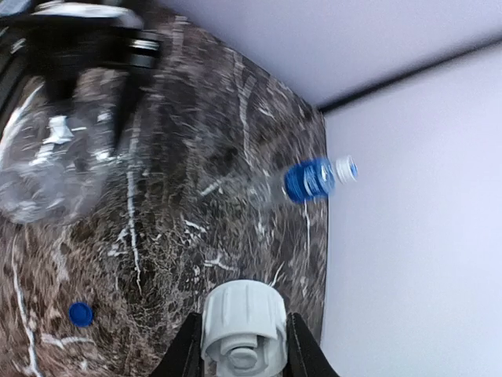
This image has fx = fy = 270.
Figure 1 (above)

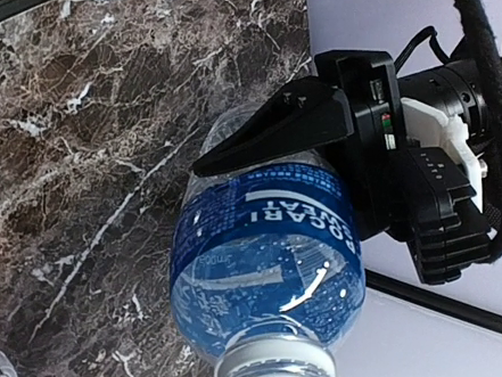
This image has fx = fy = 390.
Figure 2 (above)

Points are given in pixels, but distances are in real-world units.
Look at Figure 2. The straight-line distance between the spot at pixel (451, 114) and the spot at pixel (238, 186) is 12.3 cm.
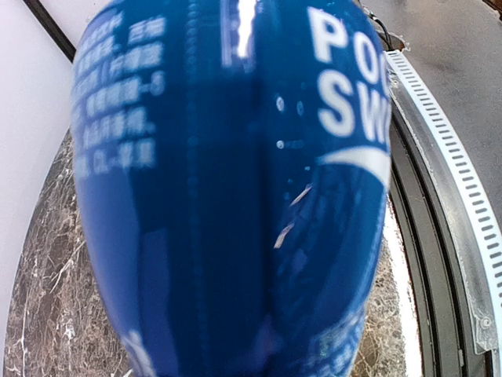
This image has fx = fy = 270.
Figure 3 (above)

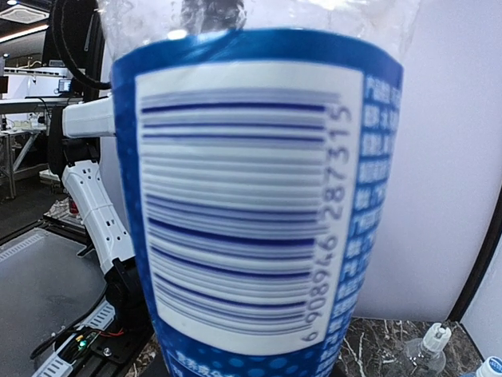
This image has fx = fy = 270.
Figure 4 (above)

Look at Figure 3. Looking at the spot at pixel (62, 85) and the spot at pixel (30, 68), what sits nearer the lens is the spot at pixel (30, 68).
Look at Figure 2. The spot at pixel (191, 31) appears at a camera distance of 37.1 cm.
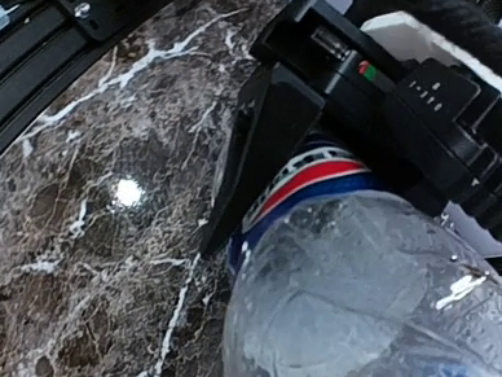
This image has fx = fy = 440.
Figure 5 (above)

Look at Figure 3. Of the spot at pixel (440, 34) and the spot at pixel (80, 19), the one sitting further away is the spot at pixel (80, 19).
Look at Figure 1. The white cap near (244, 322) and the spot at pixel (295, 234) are 51.8 cm apart.
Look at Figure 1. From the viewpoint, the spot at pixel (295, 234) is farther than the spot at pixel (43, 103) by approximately 29.4 cm.
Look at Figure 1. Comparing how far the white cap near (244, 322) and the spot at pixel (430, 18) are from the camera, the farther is the spot at pixel (430, 18).
